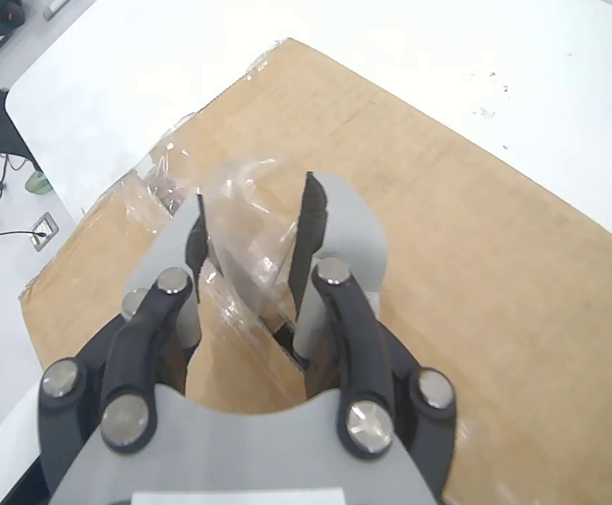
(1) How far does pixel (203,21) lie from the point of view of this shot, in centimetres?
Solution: Approximately 41.0 centimetres
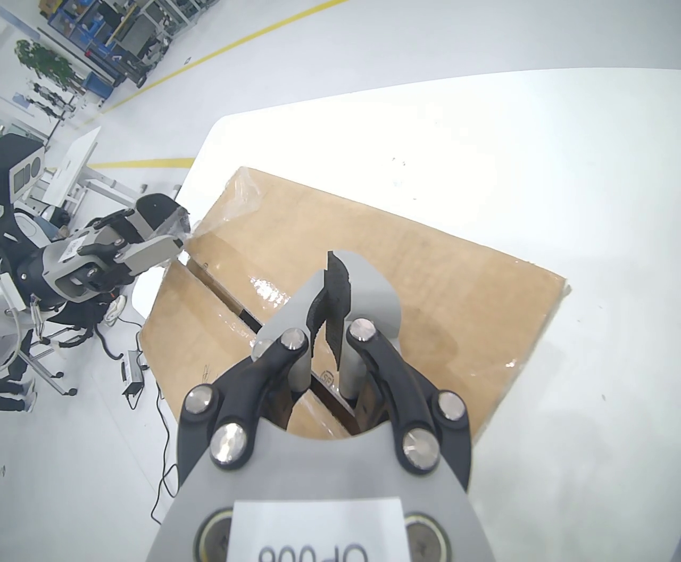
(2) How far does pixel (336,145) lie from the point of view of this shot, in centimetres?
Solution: Approximately 46.3 centimetres
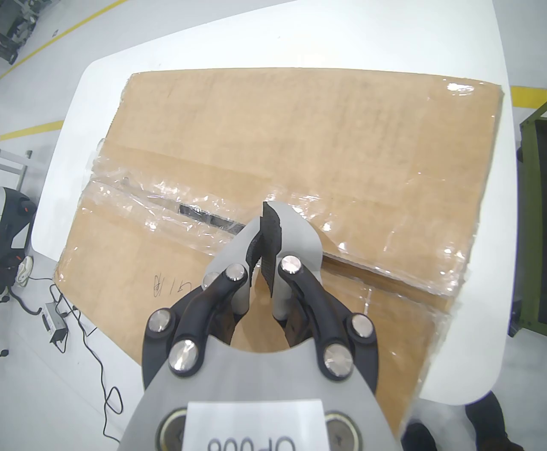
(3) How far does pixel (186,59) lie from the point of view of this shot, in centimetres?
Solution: Approximately 43.4 centimetres
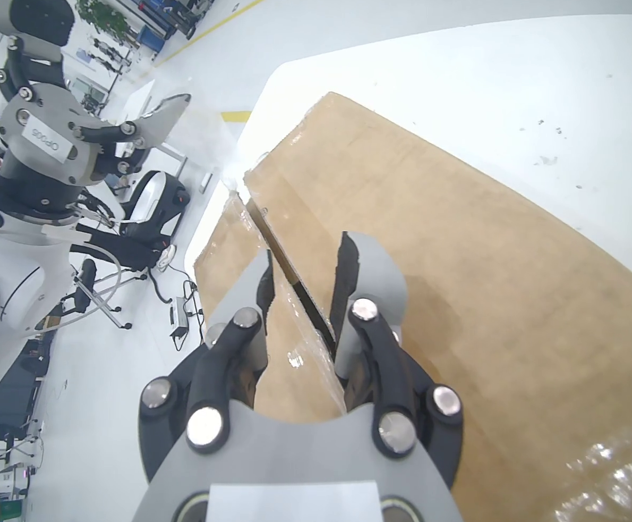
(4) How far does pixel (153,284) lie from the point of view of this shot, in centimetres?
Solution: Approximately 215.8 centimetres
